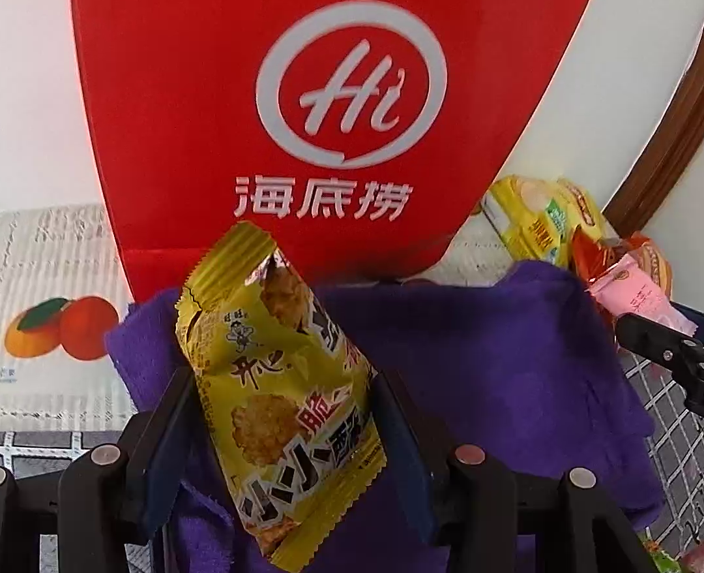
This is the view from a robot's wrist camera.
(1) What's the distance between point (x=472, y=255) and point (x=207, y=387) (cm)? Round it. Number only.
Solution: 31
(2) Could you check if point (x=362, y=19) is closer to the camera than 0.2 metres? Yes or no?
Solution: yes
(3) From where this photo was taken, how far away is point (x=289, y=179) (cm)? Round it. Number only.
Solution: 19
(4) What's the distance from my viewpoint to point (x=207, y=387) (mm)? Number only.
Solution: 93
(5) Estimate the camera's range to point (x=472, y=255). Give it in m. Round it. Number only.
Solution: 0.36
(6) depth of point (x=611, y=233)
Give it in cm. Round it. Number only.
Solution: 41
